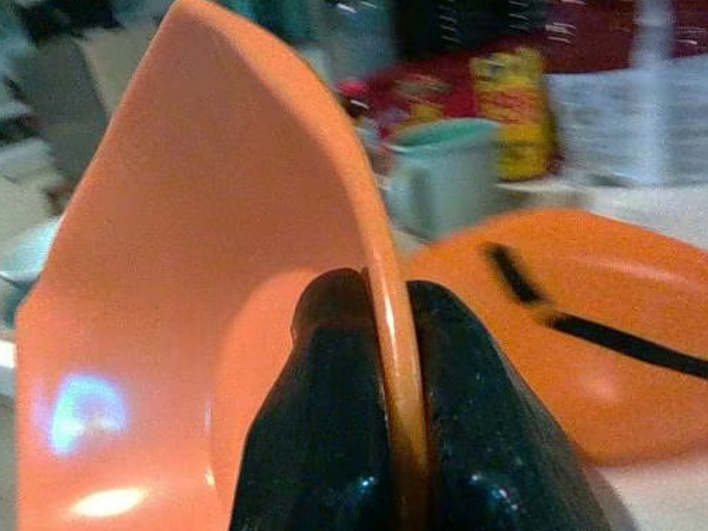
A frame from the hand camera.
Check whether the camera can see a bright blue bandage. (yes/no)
no
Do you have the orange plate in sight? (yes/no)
yes
